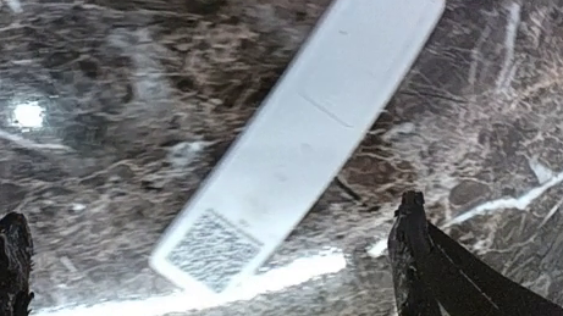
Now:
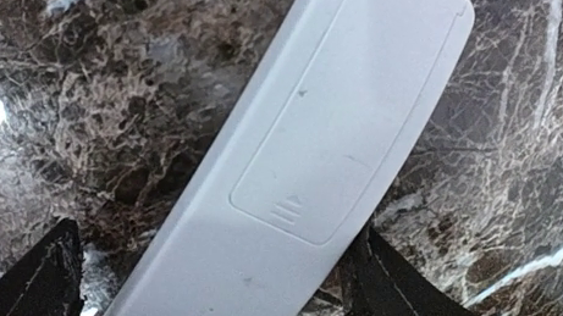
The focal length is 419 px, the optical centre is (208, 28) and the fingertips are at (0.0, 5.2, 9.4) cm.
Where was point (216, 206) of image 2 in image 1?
[291, 95]
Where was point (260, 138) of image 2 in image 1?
[319, 56]
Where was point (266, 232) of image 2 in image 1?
[318, 115]
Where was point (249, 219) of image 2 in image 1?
[309, 104]
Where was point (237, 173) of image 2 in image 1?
[305, 75]
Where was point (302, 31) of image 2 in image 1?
[344, 3]
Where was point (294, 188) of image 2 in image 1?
[337, 88]
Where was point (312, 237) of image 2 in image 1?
[345, 120]
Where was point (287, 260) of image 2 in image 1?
[328, 135]
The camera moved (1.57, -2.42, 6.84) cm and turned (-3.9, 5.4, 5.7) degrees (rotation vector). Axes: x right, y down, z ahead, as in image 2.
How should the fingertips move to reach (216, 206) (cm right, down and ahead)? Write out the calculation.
Same point in image 1: (291, 95)
Lens distortion: noticeable, but triangulation still works here
With the camera's turn undone = (291, 95) rotated by (3.9, -5.4, -5.7) degrees = (255, 59)
Disparity in y = 59 − 206 = -147 px
Pixels from centre = 59 − 28 = 31 px
Depth = (focal length × move down − pixels from centre × move ahead) / disparity = (419 × (-2.42) − 31 × 6.84) / (-147) = (-1013.98 − 212.04) / (-147) = -1226.02 / (-147) = 8.3 cm
Right of the camera ≈ 0.2 cm
Down from the camera ≈ 3.8 cm
From the fingertips = (right, down, depth) − fingertips = (0.2, 3.8, 8.3) − (0.0, 5.2, 9.4) = (0.2, -1.4, -1.1) cm
Between the fingers? maybe
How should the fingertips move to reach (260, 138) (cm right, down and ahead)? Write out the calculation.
Same point in image 1: (319, 56)
Lens distortion: small
With the camera's turn undone = (319, 56) rotated by (3.9, -5.4, -5.7) degrees = (278, 18)
Disparity in y = 18 − 138 = -120 px
Pixels from centre = 18 − 28 = -10 px
Depth = (focal length × move down − pixels from centre × move ahead) / disparity = (419 × (-2.42) − (-10) × 6.84) / (-120) = (-1013.98 − (-68.4)) / (-120) = -945.58 / (-120) = 7.9 cm
Right of the camera = (x − centre x) × depth / focal length = (260 − 208) × 7.9 / 419 = 1.0 cm
Down from the camera = (y − centre y) × depth / focal length = (138 − 28) × 7.9 / 419 = 2.1 cm
From the fingertips = (right, down, depth) − fingertips = (1.0, 2.1, 7.9) − (0.0, 5.2, 9.4) = (1.0, -3.1, -1.5) cm
Between the fingers? no
